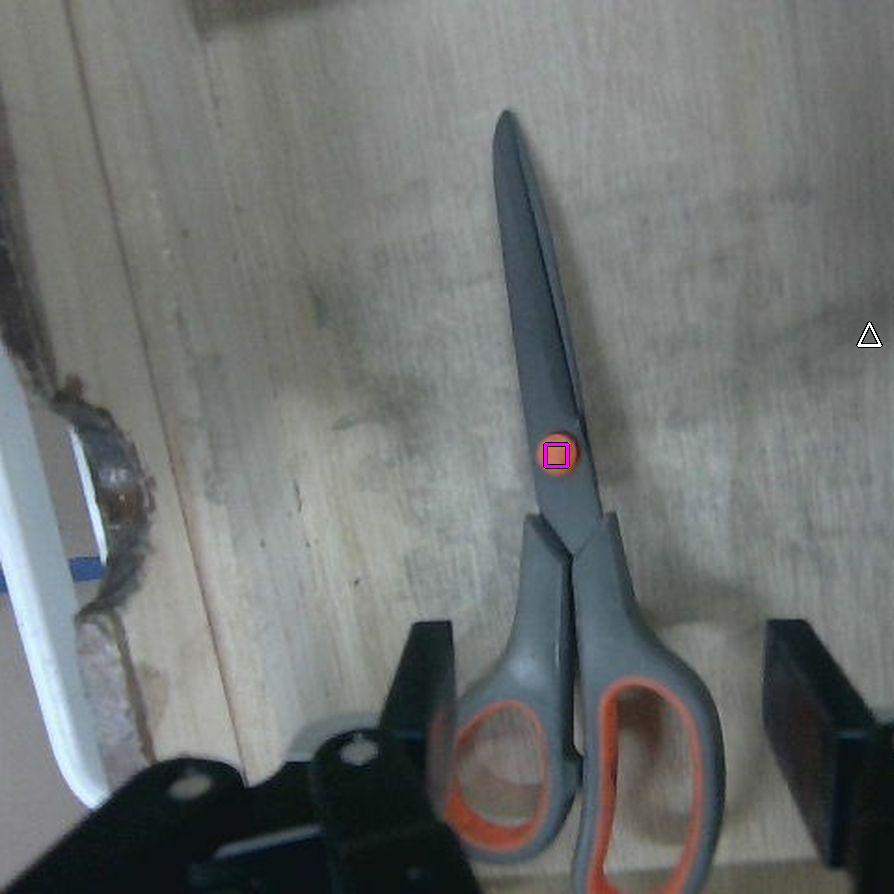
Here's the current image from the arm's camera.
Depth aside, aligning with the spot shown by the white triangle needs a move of 0.06 m to the right and 0.05 m up.
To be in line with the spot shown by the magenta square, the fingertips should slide 0.01 m to the left.
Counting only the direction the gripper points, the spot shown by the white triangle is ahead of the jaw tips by 0.06 m.
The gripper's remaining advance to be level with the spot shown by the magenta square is 0.06 m.
